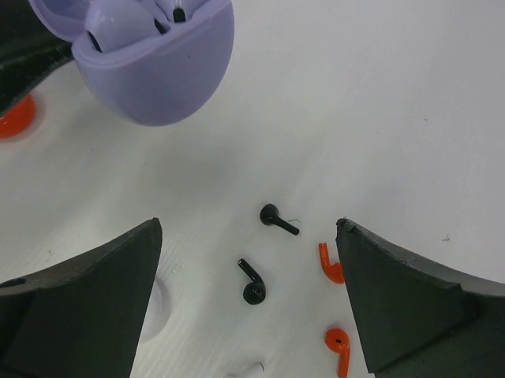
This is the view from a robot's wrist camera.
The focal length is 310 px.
Prompt: Report the depth value at the red earbud @ (334, 272). In mm, please. Digits only.
Response: 221

